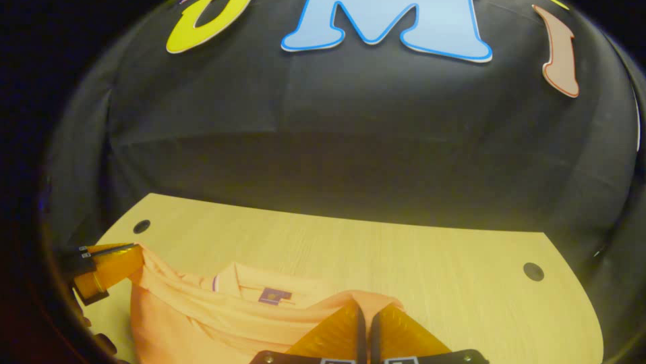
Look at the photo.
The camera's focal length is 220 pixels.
### What depth would a depth sensor at the camera report for point column 388, row 283? I need it in mm.
Roughly 252 mm from the viewpoint.

### Estimate the real-world distance between point column 278, row 263 and point column 498, row 307. I need it in mm.
Approximately 336 mm.

### Hey, which is nearer the camera, point column 498, row 307 or point column 338, row 209?
Point column 498, row 307 is closer.

### Are the camera and point column 278, row 263 separated by more than 100 mm? Answer yes or no.
yes

### Which object has the greater depth, point column 230, row 274 or point column 357, row 198?
It would be point column 357, row 198.

### If you measured straight from point column 338, row 209 to point column 388, row 283 with a ruler, what would you get? I need it in mm.
approx 183 mm

### Tell me the distance from the camera to point column 208, row 300. I need it in mm.
Estimated at 213 mm.

### I want to know how far point column 208, row 300 is from point column 230, row 274. I need it in mm.
Estimated: 59 mm.

